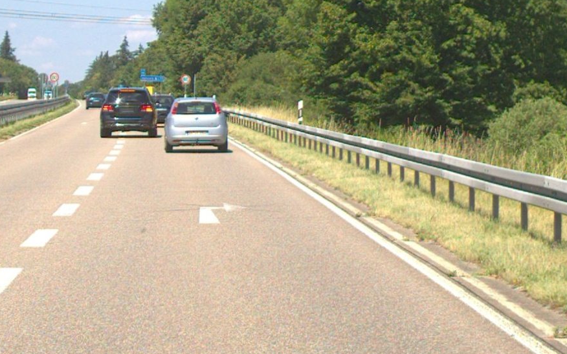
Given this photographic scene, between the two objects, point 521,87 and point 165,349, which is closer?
point 165,349

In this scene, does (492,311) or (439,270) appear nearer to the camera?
(492,311)

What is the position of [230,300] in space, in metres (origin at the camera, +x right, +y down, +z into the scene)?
(-0.39, 0.91, 16.51)

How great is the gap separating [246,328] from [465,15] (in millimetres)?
63706

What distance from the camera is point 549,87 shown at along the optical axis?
7837 centimetres

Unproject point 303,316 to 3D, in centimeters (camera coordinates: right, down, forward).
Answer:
(13, 96, 1542)

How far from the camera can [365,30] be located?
79.2 metres

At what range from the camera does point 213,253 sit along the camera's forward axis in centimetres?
2133

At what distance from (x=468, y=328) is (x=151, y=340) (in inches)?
85.2

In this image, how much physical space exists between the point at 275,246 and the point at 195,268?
9.58ft

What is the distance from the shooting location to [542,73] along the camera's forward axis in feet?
260

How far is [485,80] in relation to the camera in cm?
7736

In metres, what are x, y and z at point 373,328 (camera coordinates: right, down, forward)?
(0.59, 0.99, 14.60)

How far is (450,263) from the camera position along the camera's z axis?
19.8m

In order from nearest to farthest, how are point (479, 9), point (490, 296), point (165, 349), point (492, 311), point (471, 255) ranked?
1. point (165, 349)
2. point (492, 311)
3. point (490, 296)
4. point (471, 255)
5. point (479, 9)

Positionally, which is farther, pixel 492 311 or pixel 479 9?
pixel 479 9

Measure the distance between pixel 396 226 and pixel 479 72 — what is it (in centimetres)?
5176

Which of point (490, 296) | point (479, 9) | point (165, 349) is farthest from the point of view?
point (479, 9)

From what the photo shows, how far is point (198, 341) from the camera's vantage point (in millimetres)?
13736

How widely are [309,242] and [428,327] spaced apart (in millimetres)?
8429

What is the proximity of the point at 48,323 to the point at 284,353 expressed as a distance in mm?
2285

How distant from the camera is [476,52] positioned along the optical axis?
77621mm

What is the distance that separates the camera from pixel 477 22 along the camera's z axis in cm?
7713
